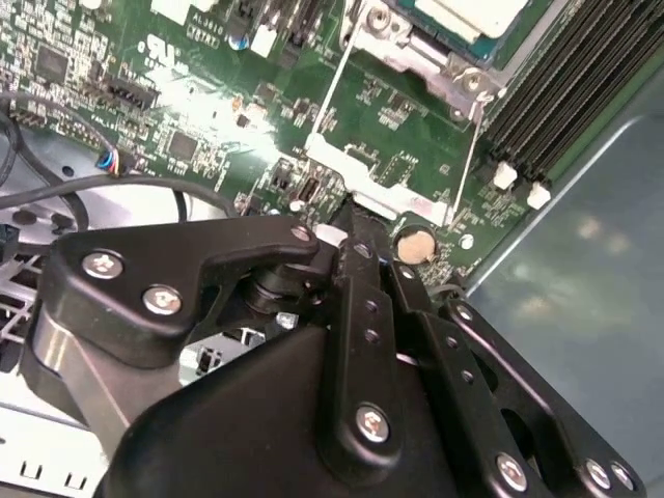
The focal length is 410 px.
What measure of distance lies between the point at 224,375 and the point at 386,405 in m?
0.03

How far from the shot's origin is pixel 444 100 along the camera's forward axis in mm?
173

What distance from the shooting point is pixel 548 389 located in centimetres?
10.0

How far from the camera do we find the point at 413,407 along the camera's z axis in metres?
0.08

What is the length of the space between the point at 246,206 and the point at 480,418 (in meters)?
0.15

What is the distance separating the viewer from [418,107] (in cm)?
17.8

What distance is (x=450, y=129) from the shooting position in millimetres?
183

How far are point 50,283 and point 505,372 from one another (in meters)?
0.10

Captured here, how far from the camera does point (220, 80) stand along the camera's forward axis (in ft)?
0.56

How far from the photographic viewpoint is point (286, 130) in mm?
183

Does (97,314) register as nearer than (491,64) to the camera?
Yes

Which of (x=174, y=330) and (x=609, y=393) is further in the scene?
(x=609, y=393)

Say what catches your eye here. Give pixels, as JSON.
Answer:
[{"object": "cpu", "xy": [472, 14]}]

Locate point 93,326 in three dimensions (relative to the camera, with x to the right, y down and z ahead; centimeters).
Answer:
(-3.8, 1.3, 6.5)

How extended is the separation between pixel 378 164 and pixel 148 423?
158 mm

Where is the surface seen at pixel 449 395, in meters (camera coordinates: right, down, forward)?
(0.023, 0.028, 0.078)

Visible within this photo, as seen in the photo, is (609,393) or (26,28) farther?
(609,393)

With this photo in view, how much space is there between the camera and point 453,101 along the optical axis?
0.17m
